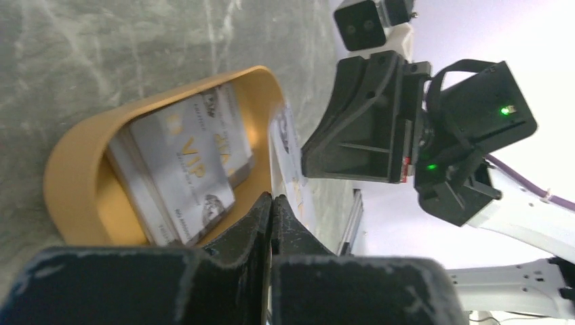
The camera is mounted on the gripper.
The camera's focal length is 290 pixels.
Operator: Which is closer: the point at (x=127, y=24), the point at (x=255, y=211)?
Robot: The point at (x=255, y=211).
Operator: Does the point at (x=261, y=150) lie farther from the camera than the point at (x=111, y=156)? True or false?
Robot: True.
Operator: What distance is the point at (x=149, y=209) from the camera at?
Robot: 16.2 centimetres.
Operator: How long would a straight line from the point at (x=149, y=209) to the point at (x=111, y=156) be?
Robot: 3.5 centimetres.
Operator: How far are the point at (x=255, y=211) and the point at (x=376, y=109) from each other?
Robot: 14.9 centimetres.
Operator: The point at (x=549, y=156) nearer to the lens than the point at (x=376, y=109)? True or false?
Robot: False.
